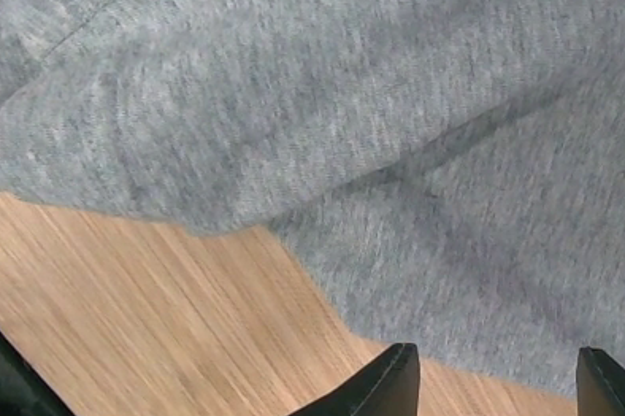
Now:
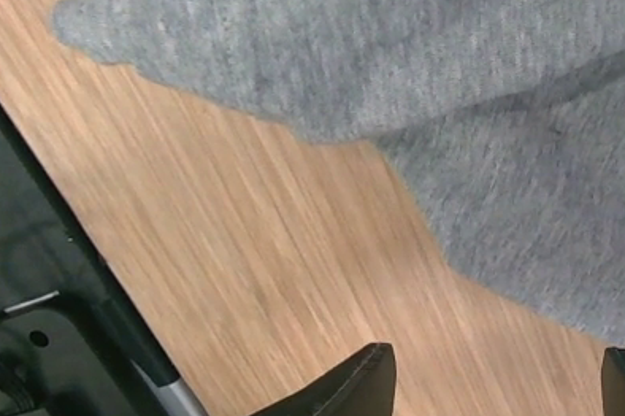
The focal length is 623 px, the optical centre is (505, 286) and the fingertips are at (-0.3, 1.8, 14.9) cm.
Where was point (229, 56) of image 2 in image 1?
[100, 173]
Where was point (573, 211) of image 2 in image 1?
[457, 268]
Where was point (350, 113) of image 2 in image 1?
[229, 206]
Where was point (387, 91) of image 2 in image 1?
[260, 182]
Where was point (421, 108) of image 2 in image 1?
[293, 194]
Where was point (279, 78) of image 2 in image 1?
[154, 185]
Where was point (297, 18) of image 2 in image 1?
[159, 131]
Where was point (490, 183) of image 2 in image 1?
[376, 251]
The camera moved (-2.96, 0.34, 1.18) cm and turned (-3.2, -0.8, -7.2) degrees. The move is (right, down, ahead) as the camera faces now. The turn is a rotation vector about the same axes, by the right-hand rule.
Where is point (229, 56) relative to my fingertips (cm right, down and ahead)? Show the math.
In image 1: (100, 173)
Lens distortion: small
With the camera's turn undone = (100, 173) rotated by (3.2, 0.8, 7.2) degrees = (126, 88)
Disparity in x = 126 - 229 = -103 px
Pixels from centre = 126 - 505 = -379 px
Depth = (focal length · move right - pixels from centre · move ahead) / disparity = (623 · (-2.96) - (-379) · 1.18) / (-103) = (-1844.08 - (-447.22)) / (-103) = -1396.86 / (-103) = 13.6 cm
Right of the camera = (x - centre x) · depth / focal length = (229 - 505) · 13.6 / 623 = -6.0 cm
Down from the camera = (y - centre y) · depth / focal length = (56 - 286) · 13.6 / 623 = -5.0 cm
From the fingertips = (right, down, depth) - fingertips = (-6.0, -5.0, 13.6) - (-0.3, 1.8, 14.9) = (-5.7, -6.8, -1.3) cm
Between the fingers? no
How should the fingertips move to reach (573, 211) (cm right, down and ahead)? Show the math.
In image 1: (457, 268)
Lens distortion: small
With the camera's turn undone = (457, 268) rotated by (3.2, 0.8, 7.2) degrees = (470, 228)
Disparity in x = 470 - 573 = -103 px
Pixels from centre = 470 - 505 = -35 px
Depth = (focal length · move right - pixels from centre · move ahead) / disparity = (623 · (-2.96) - (-35) · 1.18) / (-103) = (-1844.08 - (-41.3)) / (-103) = -1802.78 / (-103) = 17.5 cm
Right of the camera = (x - centre x) · depth / focal length = (573 - 505) · 17.5 / 623 = 1.9 cm
Down from the camera = (y - centre y) · depth / focal length = (211 - 286) · 17.5 / 623 = -2.1 cm
From the fingertips = (right, down, depth) - fingertips = (1.9, -2.1, 17.5) - (-0.3, 1.8, 14.9) = (2.2, -3.9, 2.6) cm
Between the fingers? no
